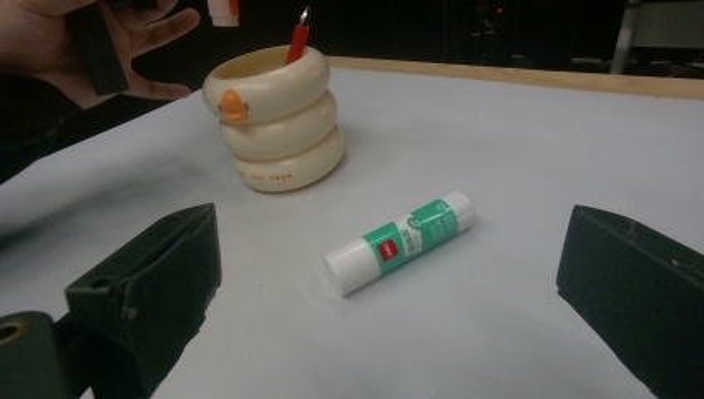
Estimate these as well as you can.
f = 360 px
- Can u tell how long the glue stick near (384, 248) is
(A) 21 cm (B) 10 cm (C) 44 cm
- B
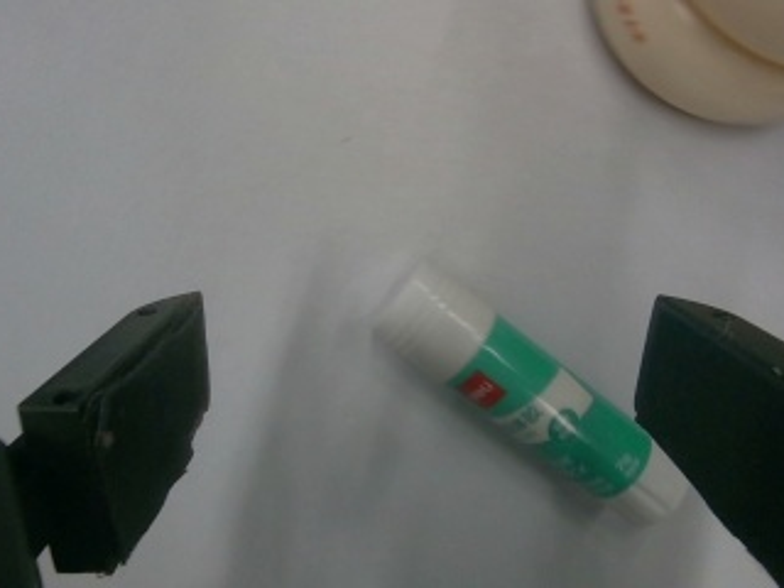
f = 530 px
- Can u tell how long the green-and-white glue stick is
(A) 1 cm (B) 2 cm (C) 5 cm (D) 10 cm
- D
